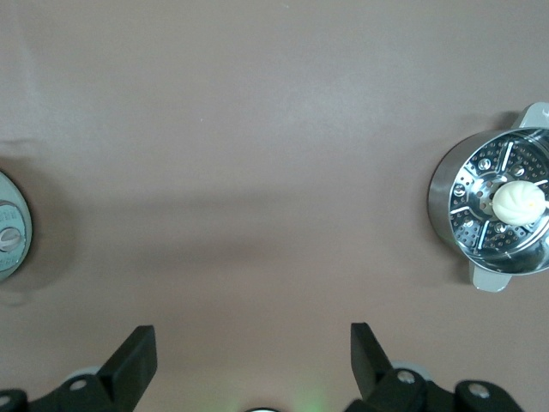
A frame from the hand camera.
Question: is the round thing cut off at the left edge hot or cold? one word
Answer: Unknown

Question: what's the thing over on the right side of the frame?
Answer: a metal pot with a lid

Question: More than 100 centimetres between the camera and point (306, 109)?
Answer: no

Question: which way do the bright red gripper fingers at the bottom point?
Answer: The gripper fingers at the bottom are black, not red, and they point up into the frame.

